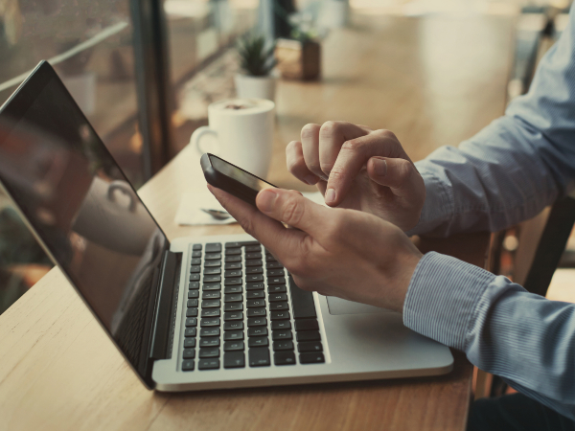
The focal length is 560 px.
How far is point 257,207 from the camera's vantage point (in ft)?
1.73

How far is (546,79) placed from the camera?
854 millimetres

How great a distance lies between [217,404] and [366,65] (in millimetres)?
1461

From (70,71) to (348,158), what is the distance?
1.02 metres

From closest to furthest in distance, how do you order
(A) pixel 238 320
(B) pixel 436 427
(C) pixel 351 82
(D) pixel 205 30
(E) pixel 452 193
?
(B) pixel 436 427 → (A) pixel 238 320 → (E) pixel 452 193 → (C) pixel 351 82 → (D) pixel 205 30

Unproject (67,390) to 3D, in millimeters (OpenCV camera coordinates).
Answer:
(-196, 156, 510)

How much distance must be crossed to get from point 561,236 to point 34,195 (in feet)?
2.48

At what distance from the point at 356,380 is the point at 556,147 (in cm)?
57

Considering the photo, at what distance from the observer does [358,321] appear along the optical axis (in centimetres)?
56

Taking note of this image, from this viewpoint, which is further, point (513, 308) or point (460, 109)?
point (460, 109)

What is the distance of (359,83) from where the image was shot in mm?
1570

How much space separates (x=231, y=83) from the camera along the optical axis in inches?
93.2

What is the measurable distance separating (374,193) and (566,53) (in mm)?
404

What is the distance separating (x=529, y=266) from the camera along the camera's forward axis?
96 centimetres

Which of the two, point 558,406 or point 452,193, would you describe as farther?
point 452,193

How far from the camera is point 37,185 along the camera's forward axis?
47cm

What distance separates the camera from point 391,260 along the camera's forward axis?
20.2 inches

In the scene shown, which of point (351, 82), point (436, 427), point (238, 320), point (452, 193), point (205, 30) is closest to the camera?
point (436, 427)

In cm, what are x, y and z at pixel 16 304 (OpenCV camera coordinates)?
(-30, 10, 64)

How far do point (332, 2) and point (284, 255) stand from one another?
202 cm

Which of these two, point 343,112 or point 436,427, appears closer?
point 436,427

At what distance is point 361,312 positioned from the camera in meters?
0.57

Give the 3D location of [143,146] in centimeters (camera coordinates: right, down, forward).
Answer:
(-47, -23, 185)
